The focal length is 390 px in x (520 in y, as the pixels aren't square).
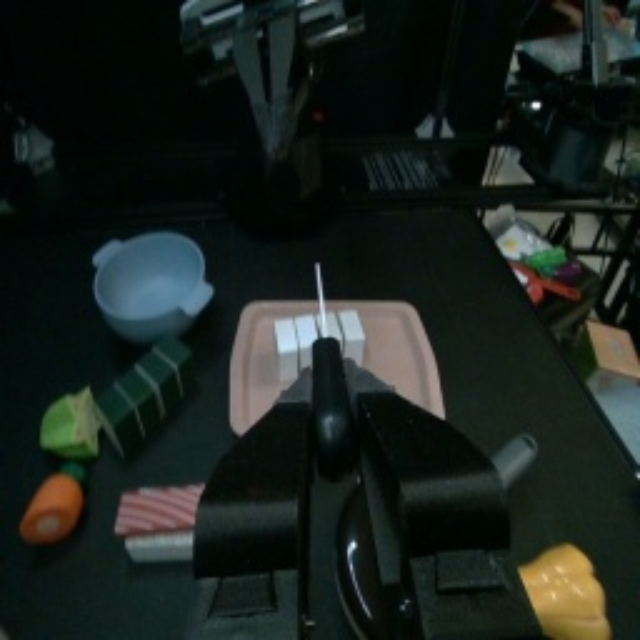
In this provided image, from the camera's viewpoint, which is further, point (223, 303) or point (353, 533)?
point (223, 303)

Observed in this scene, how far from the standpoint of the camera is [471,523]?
0.07m

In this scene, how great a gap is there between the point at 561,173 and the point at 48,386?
2.561 ft

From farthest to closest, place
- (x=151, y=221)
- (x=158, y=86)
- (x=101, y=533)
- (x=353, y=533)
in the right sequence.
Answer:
(x=158, y=86), (x=151, y=221), (x=101, y=533), (x=353, y=533)

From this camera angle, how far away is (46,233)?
55.6cm

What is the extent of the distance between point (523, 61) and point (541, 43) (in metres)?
0.07

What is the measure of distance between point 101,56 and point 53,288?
0.35 metres

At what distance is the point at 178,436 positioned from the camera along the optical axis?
372 mm

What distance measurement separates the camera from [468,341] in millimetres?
469

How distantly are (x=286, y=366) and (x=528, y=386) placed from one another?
270 millimetres

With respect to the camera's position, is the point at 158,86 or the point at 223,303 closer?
the point at 223,303

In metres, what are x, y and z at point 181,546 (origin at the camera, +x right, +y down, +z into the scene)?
(-0.103, 0.124, 0.286)

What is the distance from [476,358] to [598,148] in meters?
0.41

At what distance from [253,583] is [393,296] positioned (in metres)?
0.46

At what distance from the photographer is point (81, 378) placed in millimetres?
408

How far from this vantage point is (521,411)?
41.2 cm

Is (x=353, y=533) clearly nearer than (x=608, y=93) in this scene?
Yes

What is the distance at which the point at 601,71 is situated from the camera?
0.61 m

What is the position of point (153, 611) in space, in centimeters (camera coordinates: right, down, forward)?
(-12.3, 16.0, 28.7)

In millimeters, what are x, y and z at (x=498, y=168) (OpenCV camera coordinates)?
(370, -239, 809)

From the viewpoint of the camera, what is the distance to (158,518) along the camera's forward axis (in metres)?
0.28

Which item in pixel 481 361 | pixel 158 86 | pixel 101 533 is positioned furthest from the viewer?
pixel 158 86

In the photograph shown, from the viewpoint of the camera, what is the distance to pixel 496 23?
717 mm
